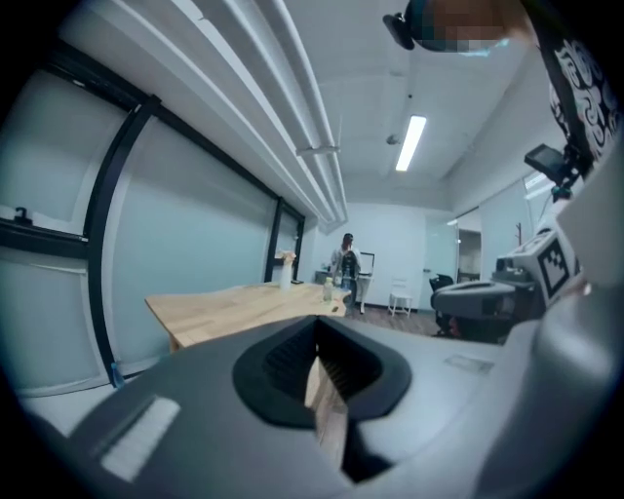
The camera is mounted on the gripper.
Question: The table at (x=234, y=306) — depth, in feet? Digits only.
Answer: 2.1

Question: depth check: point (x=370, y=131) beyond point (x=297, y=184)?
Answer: Yep

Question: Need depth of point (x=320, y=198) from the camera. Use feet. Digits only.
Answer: 8.2

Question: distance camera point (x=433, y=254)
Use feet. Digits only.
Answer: 10.1

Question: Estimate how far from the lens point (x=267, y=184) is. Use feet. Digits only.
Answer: 5.5

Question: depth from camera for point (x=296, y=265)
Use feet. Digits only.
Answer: 9.4

